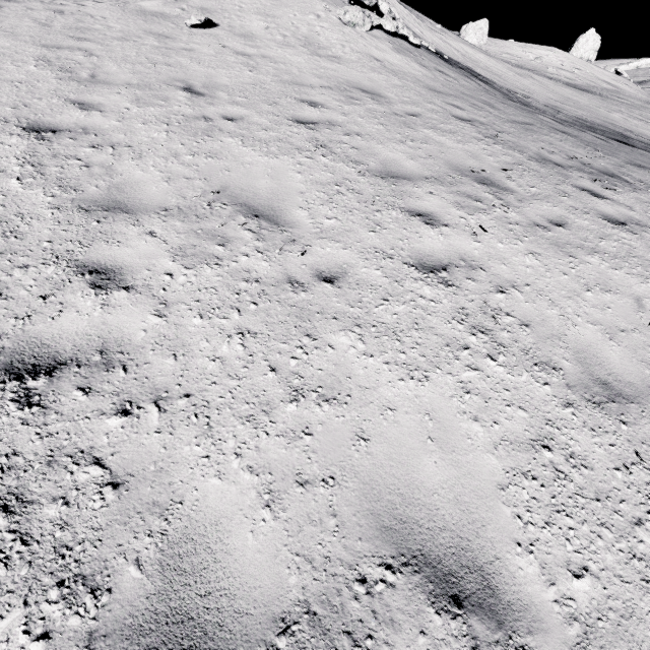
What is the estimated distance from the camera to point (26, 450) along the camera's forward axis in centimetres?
223

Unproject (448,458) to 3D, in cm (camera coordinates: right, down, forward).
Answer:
(100, 109, 264)

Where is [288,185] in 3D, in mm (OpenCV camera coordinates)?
(-527, -2039, 4746)

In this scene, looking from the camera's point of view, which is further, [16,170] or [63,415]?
[16,170]

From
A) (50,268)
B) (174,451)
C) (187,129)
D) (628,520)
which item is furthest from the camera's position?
(187,129)

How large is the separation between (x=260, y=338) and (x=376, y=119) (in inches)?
240

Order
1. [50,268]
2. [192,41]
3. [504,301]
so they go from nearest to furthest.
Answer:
[50,268] → [504,301] → [192,41]

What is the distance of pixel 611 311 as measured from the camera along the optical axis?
405cm

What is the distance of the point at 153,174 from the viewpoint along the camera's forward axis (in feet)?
14.5

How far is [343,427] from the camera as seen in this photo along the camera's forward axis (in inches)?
105

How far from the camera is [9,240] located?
3342 mm

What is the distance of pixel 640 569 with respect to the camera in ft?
7.83

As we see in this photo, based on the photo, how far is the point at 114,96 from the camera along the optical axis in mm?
5742

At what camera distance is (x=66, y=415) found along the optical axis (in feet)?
7.89

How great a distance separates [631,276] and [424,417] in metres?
4.14

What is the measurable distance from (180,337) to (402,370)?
208 centimetres

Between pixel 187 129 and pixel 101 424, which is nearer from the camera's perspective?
pixel 101 424

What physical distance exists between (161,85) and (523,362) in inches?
310

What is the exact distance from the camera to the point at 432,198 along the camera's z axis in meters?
5.11

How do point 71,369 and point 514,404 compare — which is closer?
point 71,369

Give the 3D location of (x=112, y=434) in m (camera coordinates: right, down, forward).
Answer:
(-1.56, 0.80, 2.38)

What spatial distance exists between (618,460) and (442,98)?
9.40 m

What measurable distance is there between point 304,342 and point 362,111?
6276 mm
